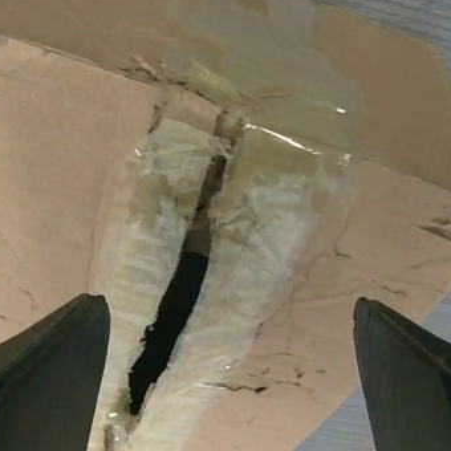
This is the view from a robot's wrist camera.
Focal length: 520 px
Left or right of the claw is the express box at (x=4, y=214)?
left

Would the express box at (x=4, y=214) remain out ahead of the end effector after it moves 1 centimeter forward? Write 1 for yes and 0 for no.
1

